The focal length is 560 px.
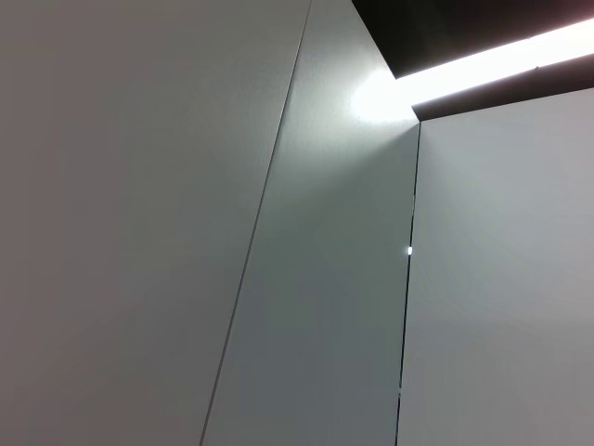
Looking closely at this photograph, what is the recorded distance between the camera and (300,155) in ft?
2.300

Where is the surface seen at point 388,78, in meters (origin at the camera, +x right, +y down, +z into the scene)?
(0.171, -0.258, 0.995)

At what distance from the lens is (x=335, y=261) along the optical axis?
748mm

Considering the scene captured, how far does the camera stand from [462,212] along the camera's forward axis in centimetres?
96.4

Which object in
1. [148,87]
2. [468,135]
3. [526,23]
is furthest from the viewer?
[526,23]

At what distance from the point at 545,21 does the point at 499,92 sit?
17.55 inches

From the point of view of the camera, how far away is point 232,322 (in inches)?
21.64

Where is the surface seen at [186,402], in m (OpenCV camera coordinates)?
(-0.089, 0.151, 0.484)

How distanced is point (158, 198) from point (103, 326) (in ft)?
0.393

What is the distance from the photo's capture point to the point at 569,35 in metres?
2.327

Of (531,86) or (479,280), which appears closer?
(479,280)

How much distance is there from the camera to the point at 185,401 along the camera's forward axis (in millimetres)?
483

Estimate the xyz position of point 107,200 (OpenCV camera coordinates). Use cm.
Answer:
(-14.3, -2.0, 44.4)

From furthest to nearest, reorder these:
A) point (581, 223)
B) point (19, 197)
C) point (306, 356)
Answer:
1. point (581, 223)
2. point (306, 356)
3. point (19, 197)

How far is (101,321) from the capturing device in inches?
16.73

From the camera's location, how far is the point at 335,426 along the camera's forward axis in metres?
0.691

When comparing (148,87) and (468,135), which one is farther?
(468,135)

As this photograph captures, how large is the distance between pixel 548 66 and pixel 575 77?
137 millimetres

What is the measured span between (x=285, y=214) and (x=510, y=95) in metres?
2.600

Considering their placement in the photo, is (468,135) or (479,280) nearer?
(479,280)

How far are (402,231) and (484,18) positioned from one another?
2056mm

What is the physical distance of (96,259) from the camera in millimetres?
427

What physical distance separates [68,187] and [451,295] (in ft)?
2.139
